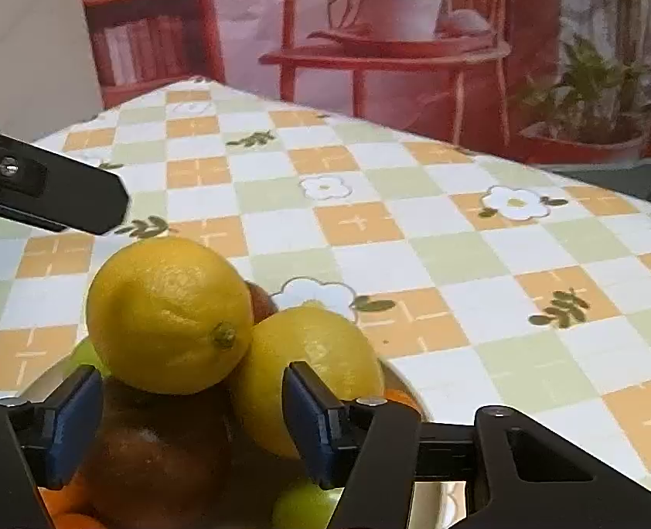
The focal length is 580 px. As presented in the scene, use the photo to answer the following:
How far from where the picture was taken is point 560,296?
13.86 inches

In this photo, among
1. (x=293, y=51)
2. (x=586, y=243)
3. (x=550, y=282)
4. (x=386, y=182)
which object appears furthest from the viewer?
(x=293, y=51)

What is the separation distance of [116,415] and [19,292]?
216 mm

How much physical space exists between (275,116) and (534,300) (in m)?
0.361

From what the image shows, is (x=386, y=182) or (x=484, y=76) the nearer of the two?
(x=386, y=182)

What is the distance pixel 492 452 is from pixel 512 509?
0.052 ft

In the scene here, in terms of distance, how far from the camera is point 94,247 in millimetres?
395

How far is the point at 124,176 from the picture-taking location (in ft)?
1.610

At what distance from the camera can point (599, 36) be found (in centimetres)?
99.4

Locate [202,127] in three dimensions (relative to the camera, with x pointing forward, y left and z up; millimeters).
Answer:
(580, 126, 142)

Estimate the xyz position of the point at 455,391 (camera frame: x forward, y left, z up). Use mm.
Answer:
(289, -69, -65)

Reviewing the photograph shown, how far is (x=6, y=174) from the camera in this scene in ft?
0.430

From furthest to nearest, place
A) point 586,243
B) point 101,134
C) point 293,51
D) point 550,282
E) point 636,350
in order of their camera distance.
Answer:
1. point 293,51
2. point 101,134
3. point 586,243
4. point 550,282
5. point 636,350

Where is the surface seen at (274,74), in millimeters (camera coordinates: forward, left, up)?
(943, 80, 321)

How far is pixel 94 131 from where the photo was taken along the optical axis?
57.7 centimetres

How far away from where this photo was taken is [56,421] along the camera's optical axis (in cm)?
9.2

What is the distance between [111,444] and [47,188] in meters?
0.091

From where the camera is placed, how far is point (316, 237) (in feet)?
1.340

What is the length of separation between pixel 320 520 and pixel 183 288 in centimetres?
9.2

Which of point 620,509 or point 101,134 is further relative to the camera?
point 101,134

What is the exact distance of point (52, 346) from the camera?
0.311 meters

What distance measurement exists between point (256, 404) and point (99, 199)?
0.088 metres
